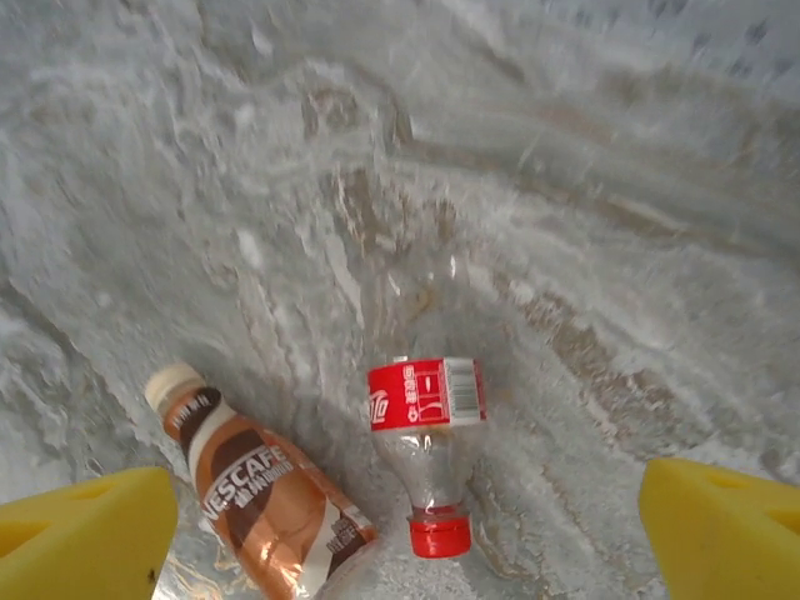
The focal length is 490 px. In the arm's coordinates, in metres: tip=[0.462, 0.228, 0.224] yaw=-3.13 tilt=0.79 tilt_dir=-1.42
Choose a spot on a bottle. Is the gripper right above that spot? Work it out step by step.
Bottle: at (295, 534)
Where the gripper would land: (450, 475)
Error right in the picture ≈ -0.072 m
Error up in the picture ≈ -0.025 m
Picture right, in the arm's axes = (cos(yaw), sin(yaw)) = (cos(-3.13), sin(-3.13)) = (-1.000, -0.012)
Picture up, in the arm's axes = (-sin(yaw), cos(yaw)) = (0.012, -1.000)
Move = error right × picture right + error up × picture up = -0.072 × (-1.000, -0.012) + (-0.025) × (0.012, -1.000) = (0.072, 0.026) m
Target = tip + move = (0.462, 0.228) + (0.072, 0.026) = (0.534, 0.254) m
Distance to move = √(0.072² + 0.026²) = 0.077 m
Lined up (within 0.02 m)? 0.077 ≥ 0.02, so no
